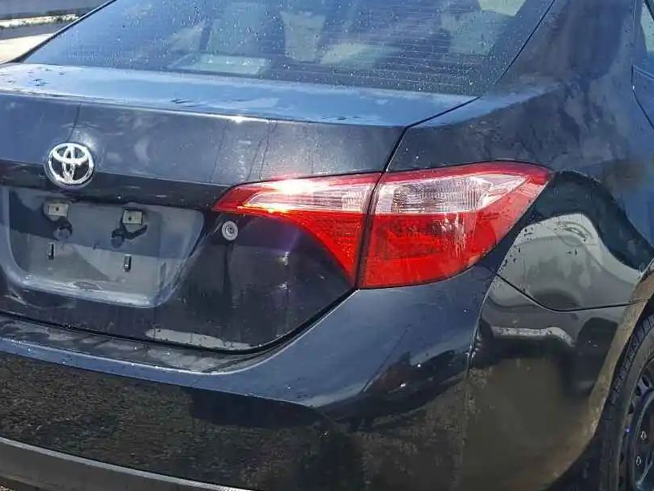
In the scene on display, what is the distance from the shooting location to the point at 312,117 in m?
2.50

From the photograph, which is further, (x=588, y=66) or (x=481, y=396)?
(x=588, y=66)

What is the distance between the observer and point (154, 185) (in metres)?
2.51

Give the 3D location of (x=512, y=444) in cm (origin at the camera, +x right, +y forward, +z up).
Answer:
(38, 249, -41)

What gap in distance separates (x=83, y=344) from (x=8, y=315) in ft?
0.78

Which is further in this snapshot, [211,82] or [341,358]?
[211,82]

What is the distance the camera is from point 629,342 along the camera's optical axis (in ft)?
9.23

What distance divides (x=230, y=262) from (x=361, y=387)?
0.37 m

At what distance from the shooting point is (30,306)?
106 inches

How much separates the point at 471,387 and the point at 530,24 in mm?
996

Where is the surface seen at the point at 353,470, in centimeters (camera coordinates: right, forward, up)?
(5, 240, -44)

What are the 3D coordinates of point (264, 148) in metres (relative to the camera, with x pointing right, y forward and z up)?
(-0.12, 2.45, 0.19)

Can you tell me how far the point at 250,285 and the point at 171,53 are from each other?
0.92 metres

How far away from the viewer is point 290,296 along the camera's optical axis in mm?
2423

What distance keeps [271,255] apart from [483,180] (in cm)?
45

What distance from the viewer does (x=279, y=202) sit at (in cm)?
241

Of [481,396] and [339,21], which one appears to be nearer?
[481,396]

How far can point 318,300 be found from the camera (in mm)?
2405

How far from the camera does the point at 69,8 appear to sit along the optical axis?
2067 cm

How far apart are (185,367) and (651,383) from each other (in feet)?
4.10

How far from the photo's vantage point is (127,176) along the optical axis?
2.54m
